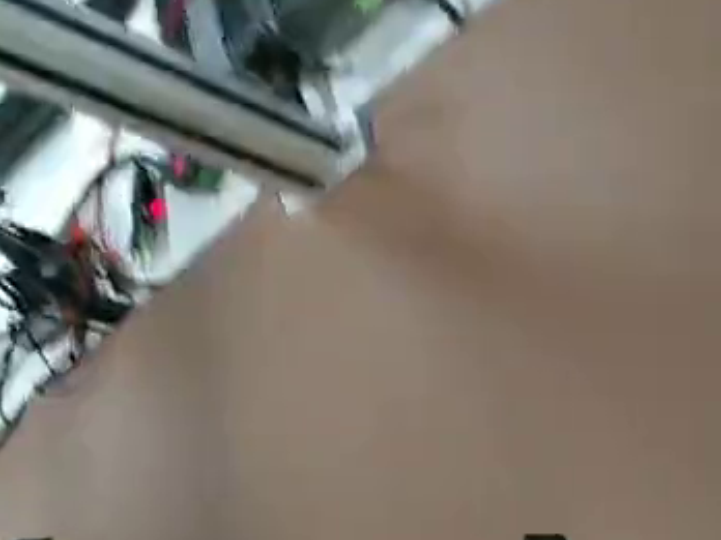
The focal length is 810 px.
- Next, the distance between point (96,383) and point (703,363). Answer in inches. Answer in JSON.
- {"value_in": 21.4}
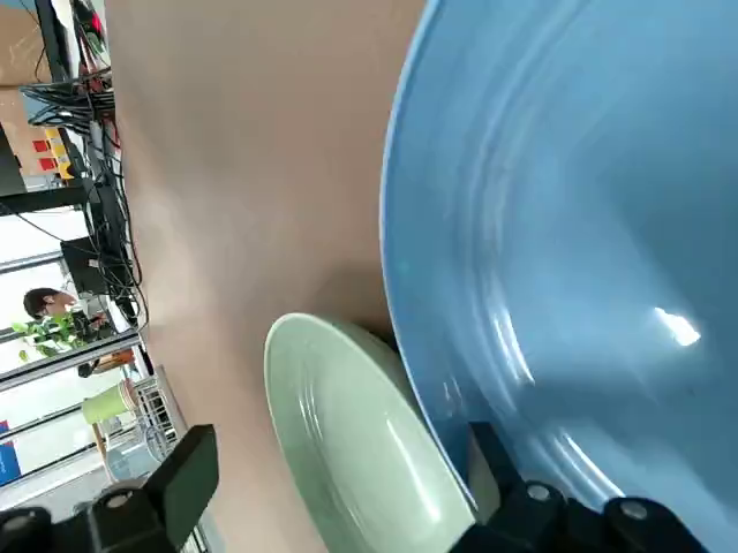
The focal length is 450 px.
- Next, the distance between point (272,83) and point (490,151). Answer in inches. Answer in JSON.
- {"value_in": 5.8}
